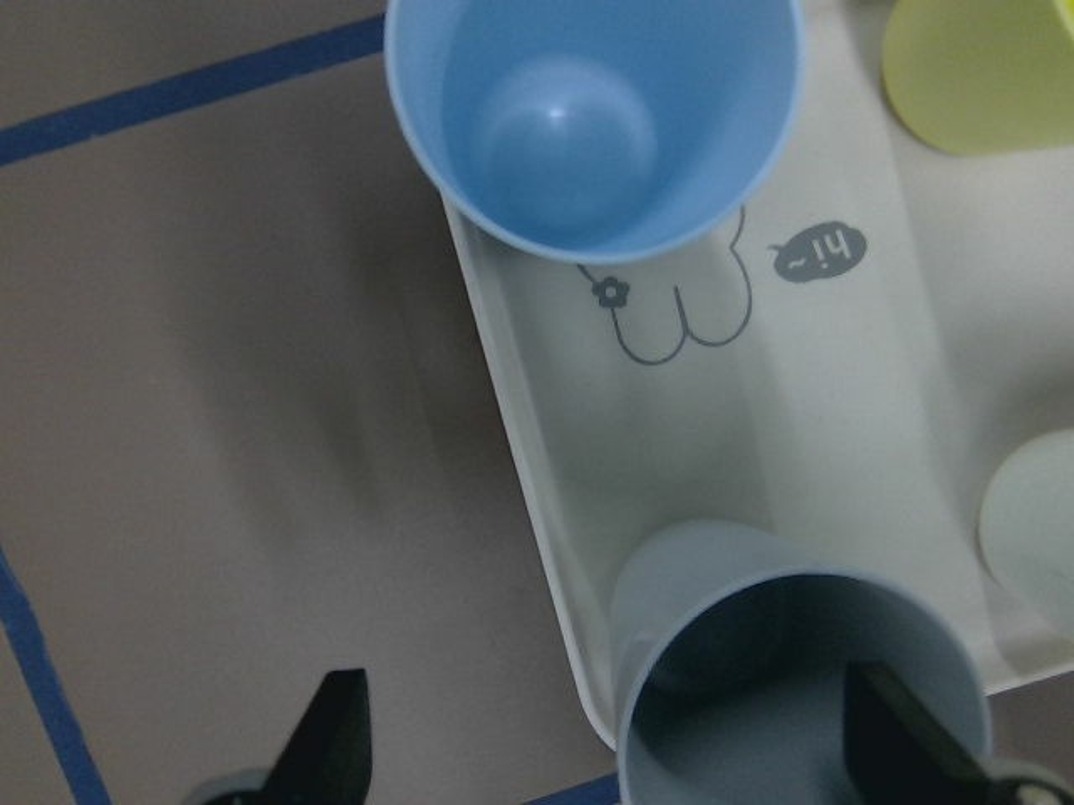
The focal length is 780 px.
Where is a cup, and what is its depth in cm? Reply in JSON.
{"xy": [594, 129], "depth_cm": 21.8}
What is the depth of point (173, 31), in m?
0.213
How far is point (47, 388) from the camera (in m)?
0.220
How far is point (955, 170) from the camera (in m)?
0.228
